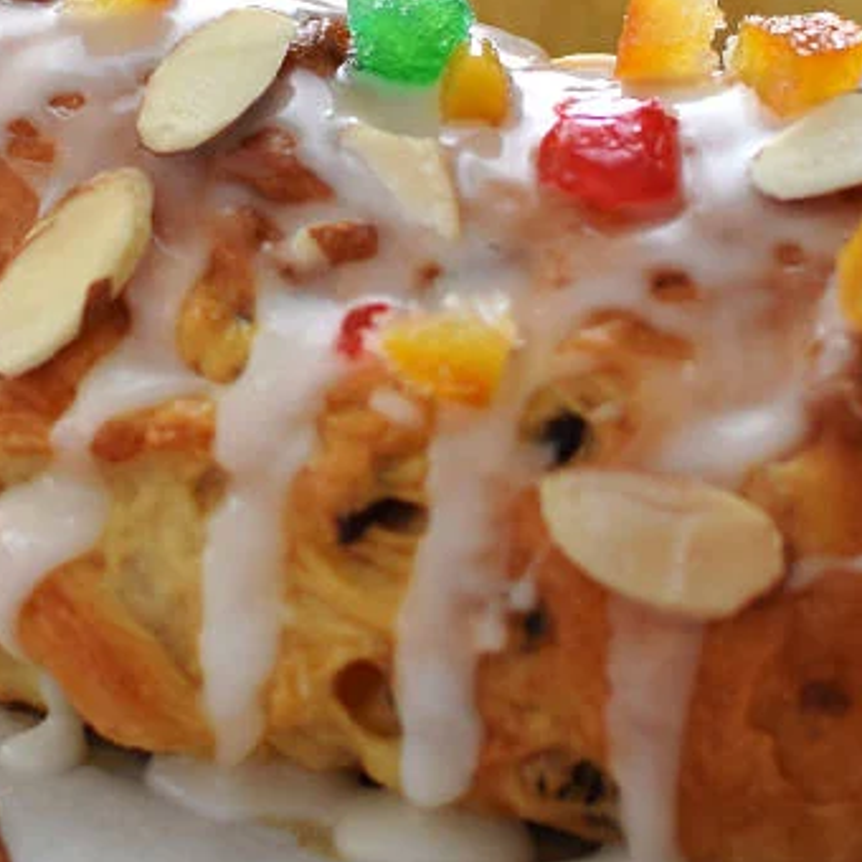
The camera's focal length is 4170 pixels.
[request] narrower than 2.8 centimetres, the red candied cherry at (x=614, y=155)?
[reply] yes
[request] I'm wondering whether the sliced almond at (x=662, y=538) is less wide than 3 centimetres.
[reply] yes
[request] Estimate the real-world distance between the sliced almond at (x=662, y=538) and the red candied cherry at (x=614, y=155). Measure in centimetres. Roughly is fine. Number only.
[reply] 4
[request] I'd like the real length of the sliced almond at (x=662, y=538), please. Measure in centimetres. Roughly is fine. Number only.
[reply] 2
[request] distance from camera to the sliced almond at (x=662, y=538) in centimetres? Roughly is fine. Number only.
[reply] 35
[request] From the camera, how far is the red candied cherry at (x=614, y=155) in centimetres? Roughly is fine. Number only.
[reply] 36
